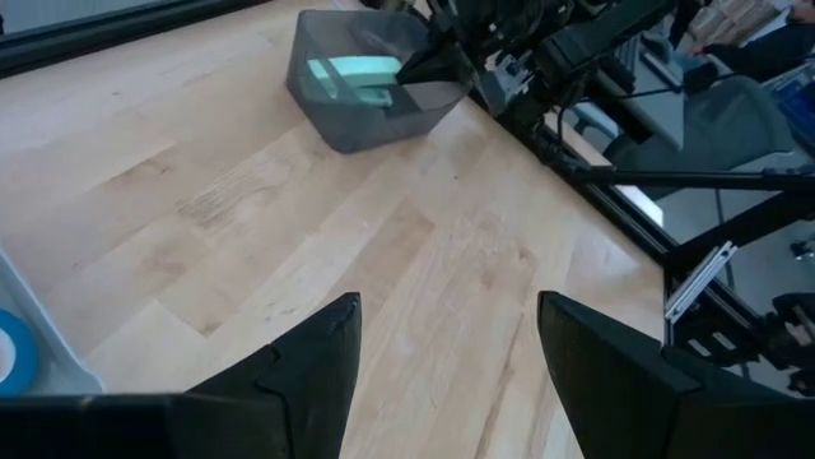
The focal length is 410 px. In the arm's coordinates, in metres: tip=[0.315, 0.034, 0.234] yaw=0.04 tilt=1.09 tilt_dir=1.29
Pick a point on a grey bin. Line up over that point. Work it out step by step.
Grey bin: at (334, 114)
Going straight down, the gripper lands at: (244, 452)
Offset right in the image ≈ 0.006 m
Offset up in the image ≈ 0.301 m
Image right, in the arm's axes = (cos(yaw), sin(yaw)) = (cos(0.04), sin(0.04)) = (0.999, 0.040)
Image up, in the arm's axes = (-sin(yaw), cos(yaw)) = (-0.040, 0.999)
Move = offset right * image right + offset up * image up = 0.006 * (0.999, 0.040) + 0.301 * (-0.040, 0.999) = (-0.006, 0.301) m
New position = tip + move = (0.315, 0.034) + (-0.006, 0.301) = (0.309, 0.335) m
Distance to move = sqrt((-0.006)^2 + 0.301^2) = 0.301 m
Already lined up (within 0.02 m)? 0.301 >= 0.02, so no
